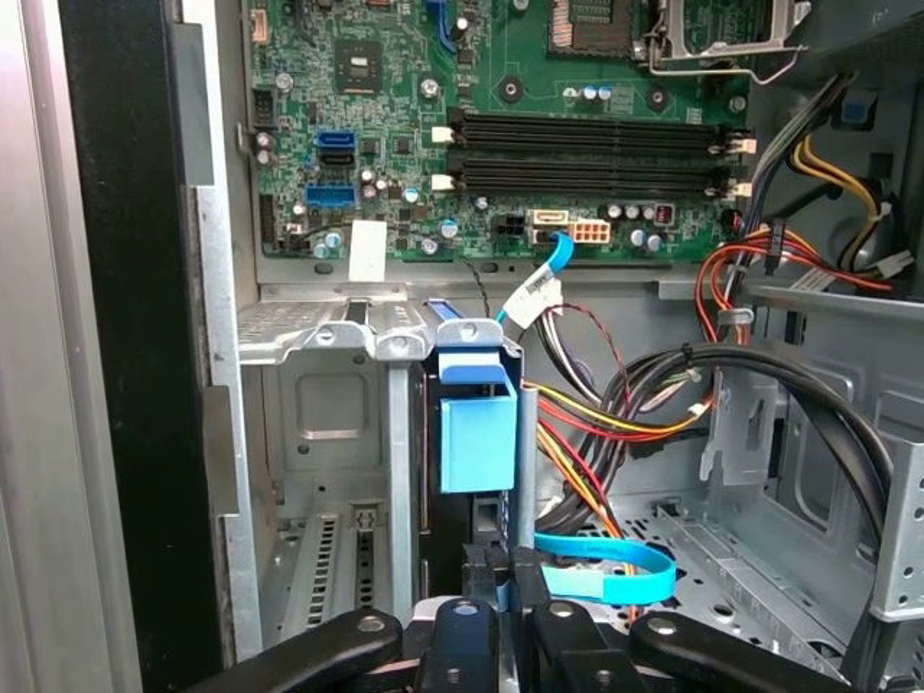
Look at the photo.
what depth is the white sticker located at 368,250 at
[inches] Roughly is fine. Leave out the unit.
9
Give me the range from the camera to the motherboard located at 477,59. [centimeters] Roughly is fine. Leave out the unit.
27
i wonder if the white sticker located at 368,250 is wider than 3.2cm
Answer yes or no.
no
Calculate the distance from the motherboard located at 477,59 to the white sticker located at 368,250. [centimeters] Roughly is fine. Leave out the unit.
12
